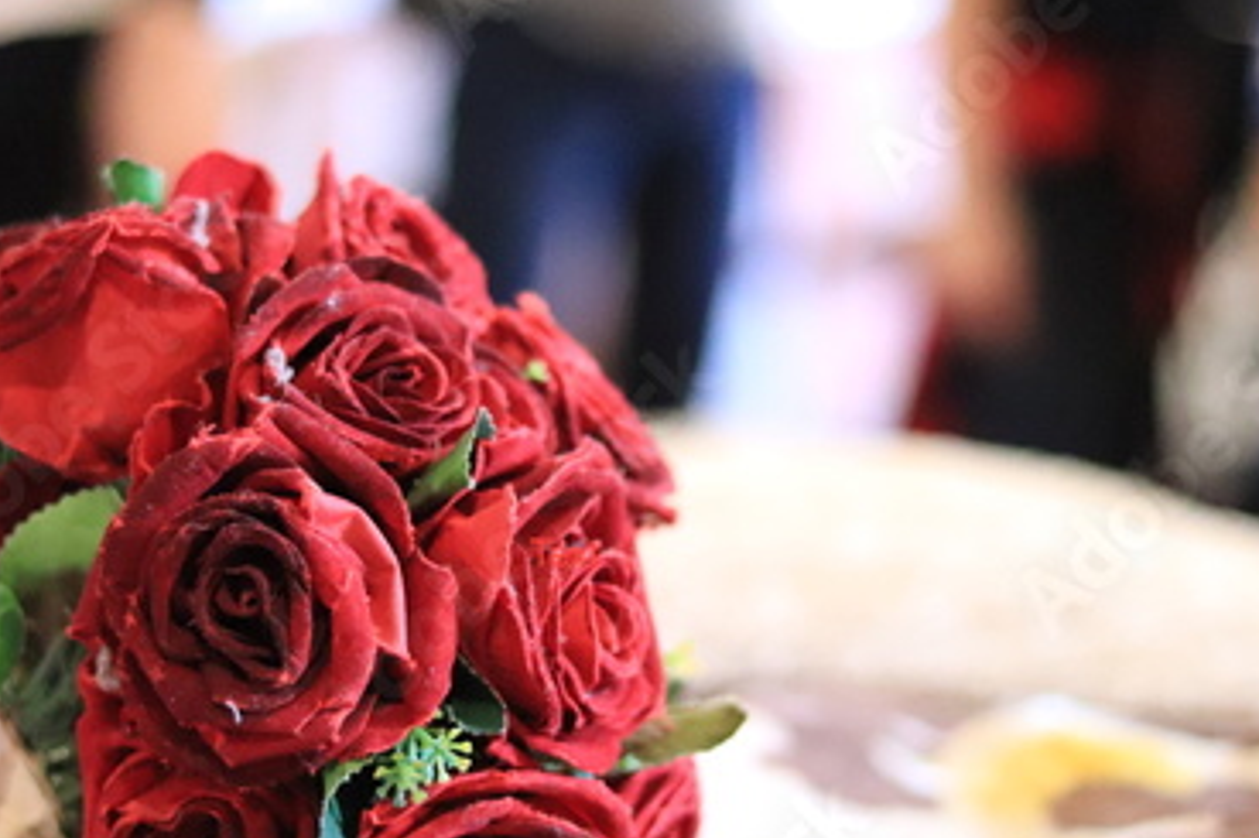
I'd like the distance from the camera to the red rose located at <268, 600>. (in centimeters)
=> 63.6
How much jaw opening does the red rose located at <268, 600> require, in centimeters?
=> 7.9
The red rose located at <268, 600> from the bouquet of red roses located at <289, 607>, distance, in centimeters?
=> 0.5
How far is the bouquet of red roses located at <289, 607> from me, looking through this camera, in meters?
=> 0.637
